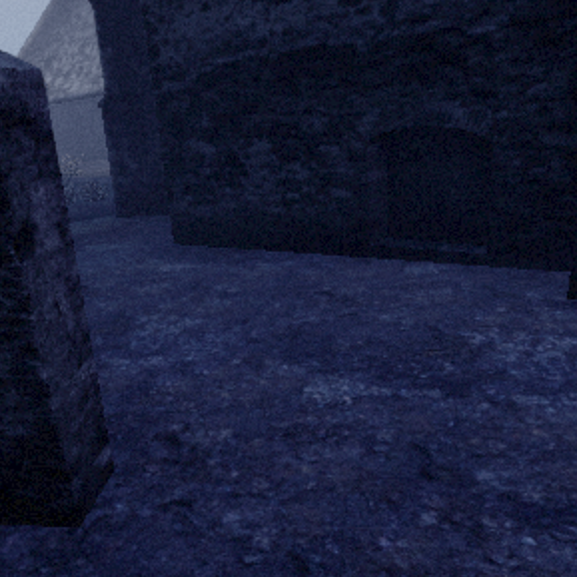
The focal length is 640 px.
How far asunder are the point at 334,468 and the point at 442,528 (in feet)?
2.52

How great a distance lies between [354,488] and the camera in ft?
11.6

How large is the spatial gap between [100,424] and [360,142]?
17.8ft

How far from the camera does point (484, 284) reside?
700 centimetres

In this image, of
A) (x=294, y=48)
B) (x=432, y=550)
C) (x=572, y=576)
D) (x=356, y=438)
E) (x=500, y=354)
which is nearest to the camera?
(x=572, y=576)

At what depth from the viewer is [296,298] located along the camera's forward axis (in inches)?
278

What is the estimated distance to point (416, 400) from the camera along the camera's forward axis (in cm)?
455

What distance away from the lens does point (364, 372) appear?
507cm

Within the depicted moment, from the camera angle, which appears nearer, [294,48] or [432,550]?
[432,550]

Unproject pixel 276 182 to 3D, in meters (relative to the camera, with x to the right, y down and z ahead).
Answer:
(-0.22, -1.33, 8.96)

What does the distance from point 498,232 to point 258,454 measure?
453cm

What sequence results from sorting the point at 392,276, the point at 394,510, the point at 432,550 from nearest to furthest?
1. the point at 432,550
2. the point at 394,510
3. the point at 392,276

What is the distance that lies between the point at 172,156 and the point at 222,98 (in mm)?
1324

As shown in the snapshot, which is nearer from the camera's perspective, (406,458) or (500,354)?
(406,458)

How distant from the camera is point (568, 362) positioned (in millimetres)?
5006

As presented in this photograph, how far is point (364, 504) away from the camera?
3.38 meters

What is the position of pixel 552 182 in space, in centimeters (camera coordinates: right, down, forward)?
(251, -95, 705)

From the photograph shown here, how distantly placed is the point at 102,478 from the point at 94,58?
1264 inches

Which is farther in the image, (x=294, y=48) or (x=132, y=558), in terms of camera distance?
(x=294, y=48)

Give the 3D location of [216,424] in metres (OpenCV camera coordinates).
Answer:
(-0.51, 0.96, 4.36)

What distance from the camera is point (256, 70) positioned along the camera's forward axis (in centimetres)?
867

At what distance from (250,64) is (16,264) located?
644 centimetres

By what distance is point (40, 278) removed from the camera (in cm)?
302
